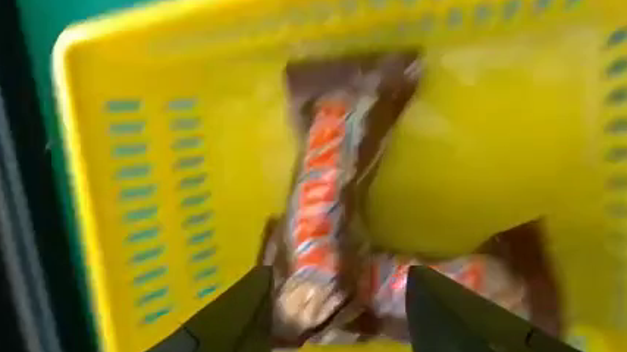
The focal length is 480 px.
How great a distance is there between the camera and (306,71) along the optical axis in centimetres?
14.8

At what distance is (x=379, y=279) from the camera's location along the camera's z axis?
13.8 cm

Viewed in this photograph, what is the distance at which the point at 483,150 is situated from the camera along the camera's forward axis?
148mm

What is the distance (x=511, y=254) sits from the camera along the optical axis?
136 millimetres

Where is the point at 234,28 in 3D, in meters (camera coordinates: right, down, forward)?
(-0.021, -0.039, 0.128)

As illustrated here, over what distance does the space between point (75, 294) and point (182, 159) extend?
0.119m

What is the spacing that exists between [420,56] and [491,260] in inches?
2.48

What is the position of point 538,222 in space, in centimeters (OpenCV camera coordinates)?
(6.5, 1.4, 14.2)

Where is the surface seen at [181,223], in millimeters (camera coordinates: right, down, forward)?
(-48, 17, 169)

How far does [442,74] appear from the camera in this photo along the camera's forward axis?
14.8 centimetres

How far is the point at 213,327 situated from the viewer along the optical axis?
0.235ft

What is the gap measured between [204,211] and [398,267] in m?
0.077

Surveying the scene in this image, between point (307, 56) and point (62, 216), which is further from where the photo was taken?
point (62, 216)

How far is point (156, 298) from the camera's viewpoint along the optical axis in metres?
0.158

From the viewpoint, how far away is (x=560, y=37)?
135 mm

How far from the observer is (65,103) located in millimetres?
137

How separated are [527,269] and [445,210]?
0.099ft

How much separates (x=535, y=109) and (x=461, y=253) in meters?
0.048

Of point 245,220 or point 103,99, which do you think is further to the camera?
point 245,220

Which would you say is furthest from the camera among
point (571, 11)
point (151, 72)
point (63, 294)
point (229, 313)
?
point (63, 294)

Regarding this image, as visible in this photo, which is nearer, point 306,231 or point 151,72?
point 306,231

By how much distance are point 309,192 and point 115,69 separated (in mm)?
70

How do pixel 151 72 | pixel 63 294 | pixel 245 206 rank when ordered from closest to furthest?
pixel 151 72 < pixel 245 206 < pixel 63 294
